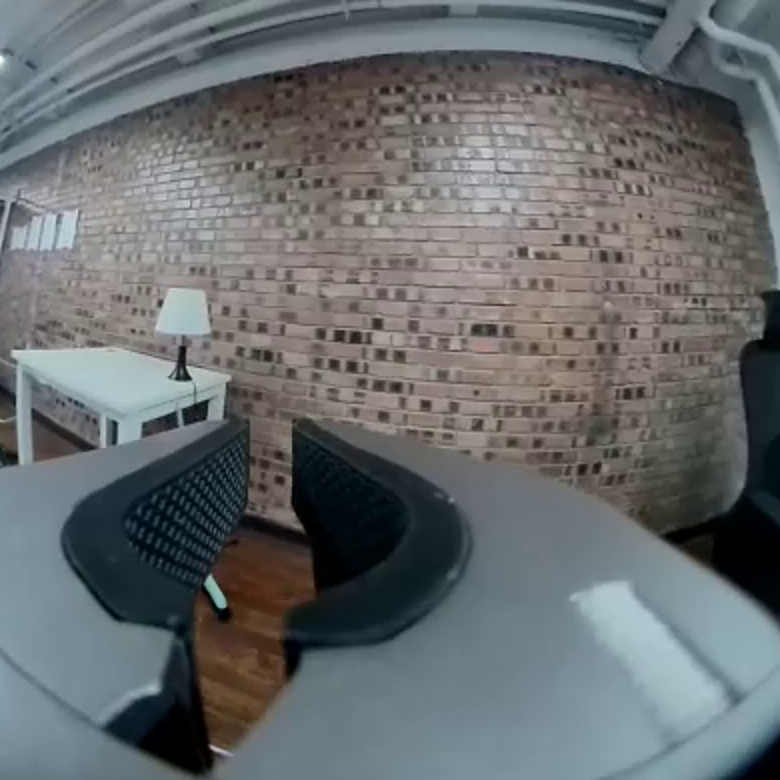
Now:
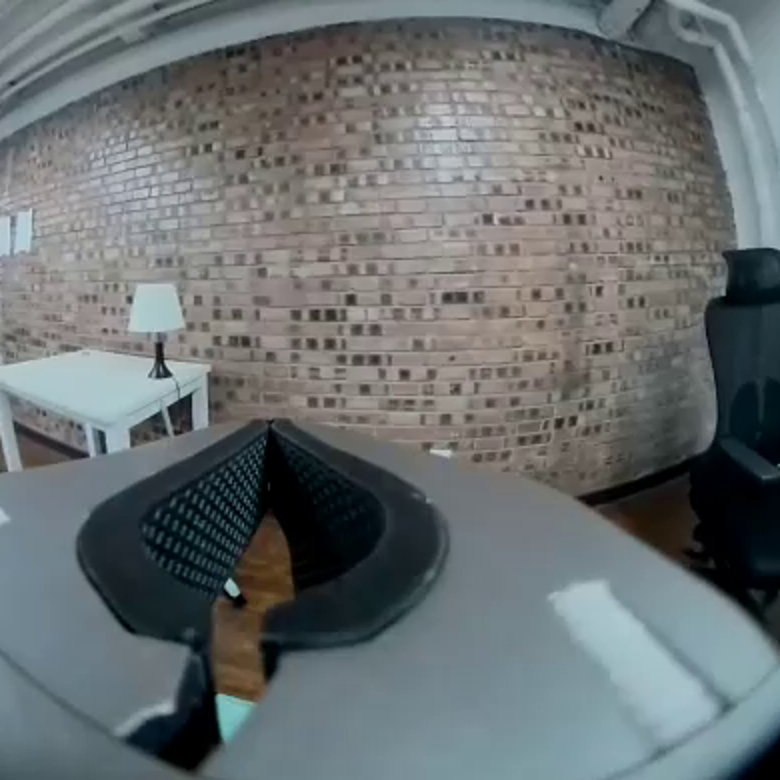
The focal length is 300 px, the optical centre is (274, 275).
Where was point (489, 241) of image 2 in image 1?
[522, 274]
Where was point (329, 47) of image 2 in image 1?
[373, 76]
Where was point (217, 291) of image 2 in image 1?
[245, 303]
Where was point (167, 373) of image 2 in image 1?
[186, 376]
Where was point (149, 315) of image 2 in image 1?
[175, 319]
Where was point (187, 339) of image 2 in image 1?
[210, 347]
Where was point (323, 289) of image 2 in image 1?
[350, 310]
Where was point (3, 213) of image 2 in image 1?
[49, 210]
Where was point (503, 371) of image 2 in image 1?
[528, 409]
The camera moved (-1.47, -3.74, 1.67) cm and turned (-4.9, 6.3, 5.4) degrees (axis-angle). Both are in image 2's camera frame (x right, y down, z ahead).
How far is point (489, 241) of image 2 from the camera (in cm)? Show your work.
Same point in image 1: (522, 274)
Lens distortion: too large to triangulate
Estimated depth ≈ 103.5 cm
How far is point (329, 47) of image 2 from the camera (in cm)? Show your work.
Same point in image 1: (373, 76)
Lens distortion: too large to triangulate
Estimated depth ≈ 122.4 cm
